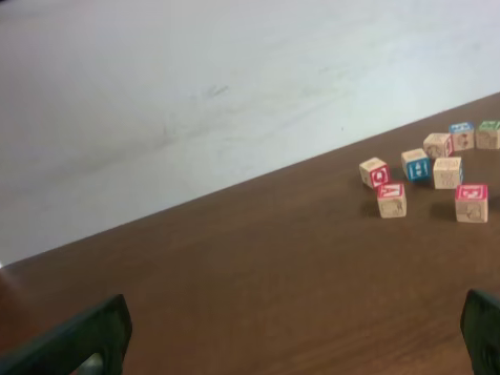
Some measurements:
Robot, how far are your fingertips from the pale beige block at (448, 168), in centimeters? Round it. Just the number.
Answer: 38
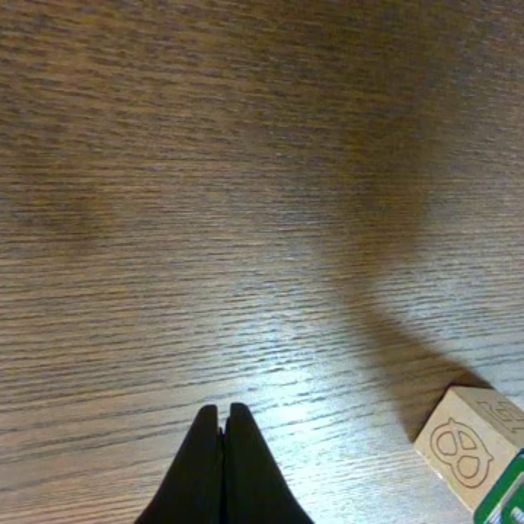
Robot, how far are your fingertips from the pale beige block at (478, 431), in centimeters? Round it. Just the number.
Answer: 11
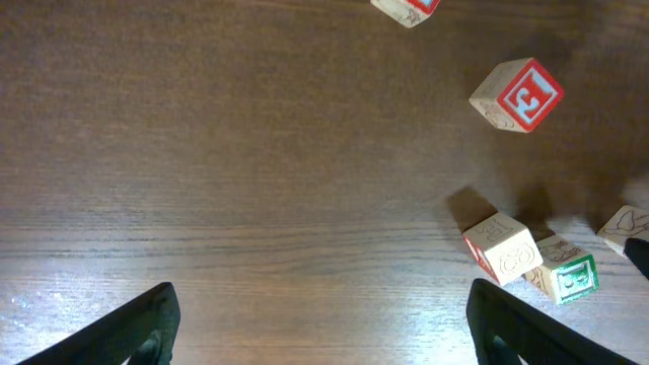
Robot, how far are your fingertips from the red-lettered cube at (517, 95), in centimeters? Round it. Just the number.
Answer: 16
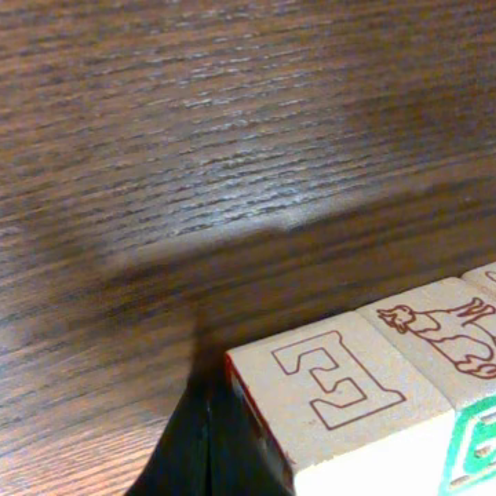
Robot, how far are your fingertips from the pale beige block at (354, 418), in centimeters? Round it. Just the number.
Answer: 3
